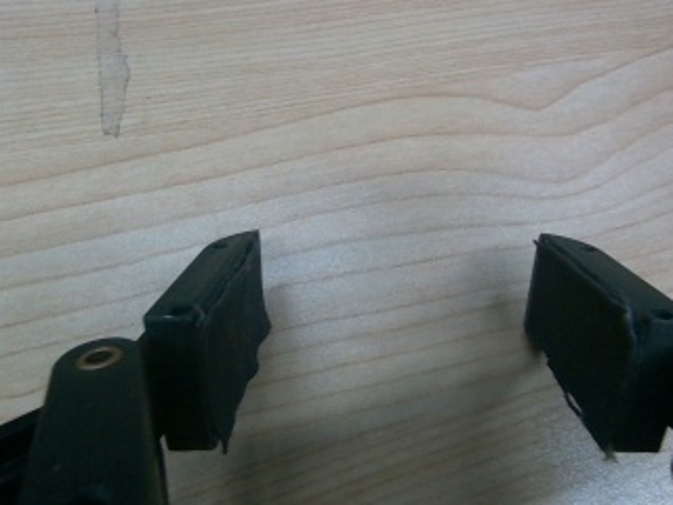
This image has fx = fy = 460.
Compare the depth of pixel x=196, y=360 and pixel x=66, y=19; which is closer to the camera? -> pixel x=196, y=360
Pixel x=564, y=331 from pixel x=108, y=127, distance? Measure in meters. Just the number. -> 0.134
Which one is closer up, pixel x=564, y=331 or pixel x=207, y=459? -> pixel x=564, y=331
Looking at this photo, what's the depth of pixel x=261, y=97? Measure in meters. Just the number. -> 0.142
